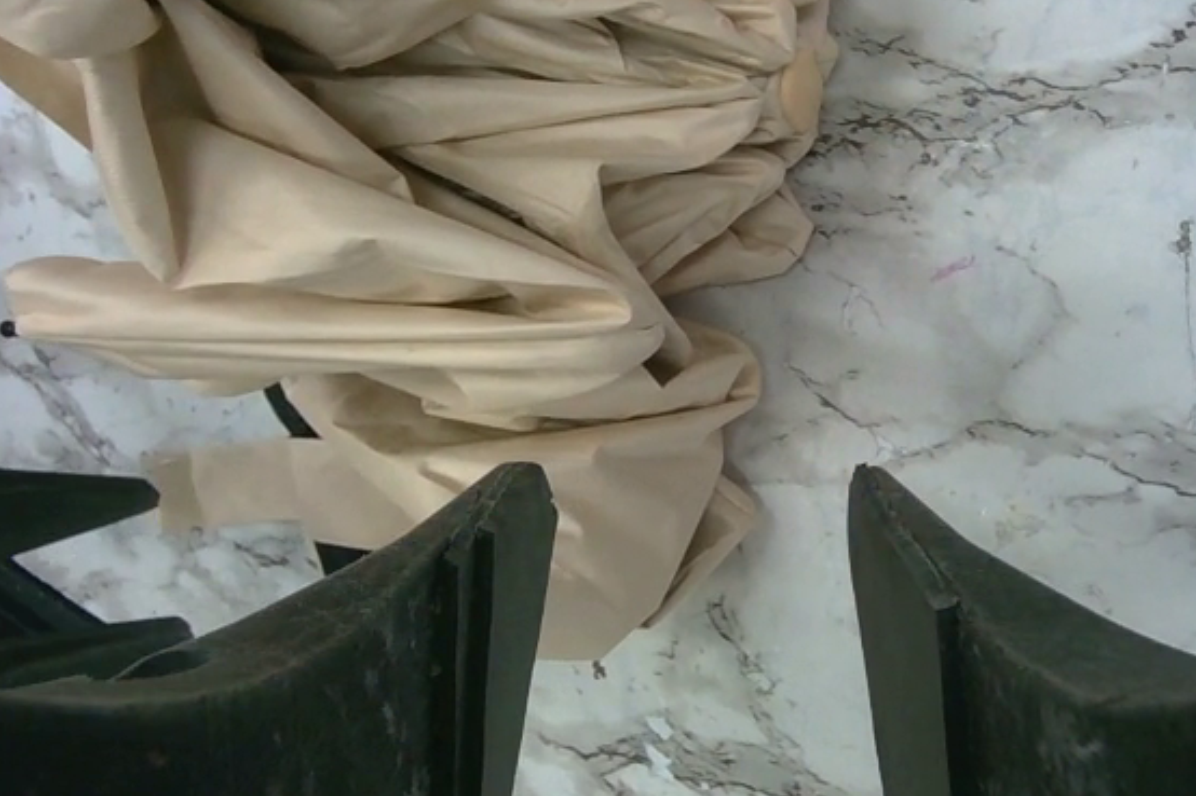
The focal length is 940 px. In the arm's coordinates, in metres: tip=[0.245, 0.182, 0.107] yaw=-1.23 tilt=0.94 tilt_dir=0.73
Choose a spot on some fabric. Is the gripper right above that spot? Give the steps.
Fabric: pixel (428, 67)
Going straight down, the gripper lands at: (886, 431)
Gap right in the picture ≈ -0.073 m
Gap up in the picture ≈ 0.080 m
Picture right, in the arm's axes = (cos(yaw), sin(yaw)) = (cos(-1.23), sin(-1.23)) = (0.334, -0.942)
Picture up, in the arm's axes = (-sin(yaw), cos(yaw)) = (0.942, 0.334)
Move = gap right × picture right + gap up × picture up = -0.073 × (0.334, -0.942) + 0.080 × (0.942, 0.334) = (0.051, 0.095) m
New position = tip + move = (0.245, 0.182) + (0.051, 0.095) = (0.296, 0.277) m
Length of the move = √(0.051² + 0.095²) = 0.108 m
Lined up (within 0.02 m)? 0.108 ≥ 0.02, so no
